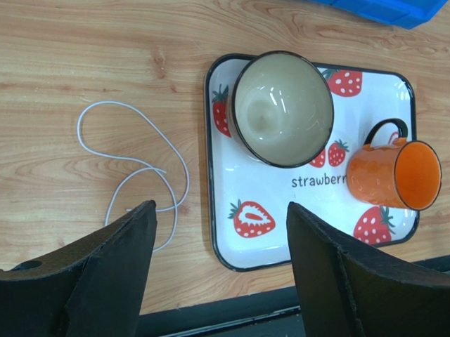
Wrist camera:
(1) If a vertical line through the gripper splits the frame and I delete the piece lacking the orange mug, is it the right or left piece that gets deleted?
Solution: Left.
(2) Which half of the frame is the worse place to drop a tool that must not touch the orange mug, right or left?
Solution: Right.
